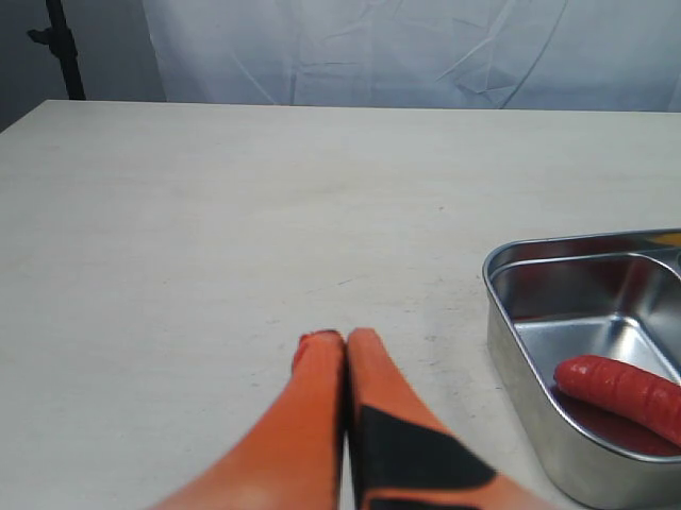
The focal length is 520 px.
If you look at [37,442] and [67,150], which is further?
[67,150]

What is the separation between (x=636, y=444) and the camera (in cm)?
28.6

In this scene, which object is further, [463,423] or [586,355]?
[586,355]

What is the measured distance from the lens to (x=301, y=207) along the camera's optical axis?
47.4cm

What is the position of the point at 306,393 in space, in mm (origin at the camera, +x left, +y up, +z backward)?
(5, -27, -87)

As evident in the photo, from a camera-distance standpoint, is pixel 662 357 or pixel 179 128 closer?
pixel 662 357

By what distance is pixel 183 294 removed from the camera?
1.250ft

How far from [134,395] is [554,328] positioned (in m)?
0.271

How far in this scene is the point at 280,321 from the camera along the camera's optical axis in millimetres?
360

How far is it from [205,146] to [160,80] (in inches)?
8.33

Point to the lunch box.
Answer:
(511, 318)

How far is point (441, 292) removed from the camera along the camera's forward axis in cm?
38.4

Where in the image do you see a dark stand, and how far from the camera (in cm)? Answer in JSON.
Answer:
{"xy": [59, 43], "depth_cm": 66.5}

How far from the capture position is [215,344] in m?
0.343

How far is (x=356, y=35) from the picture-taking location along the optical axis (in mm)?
666

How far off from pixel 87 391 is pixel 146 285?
0.094m

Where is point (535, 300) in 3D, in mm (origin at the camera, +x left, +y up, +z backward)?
(-131, -46, -352)

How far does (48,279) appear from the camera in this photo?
39.5 cm

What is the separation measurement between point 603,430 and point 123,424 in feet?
0.878
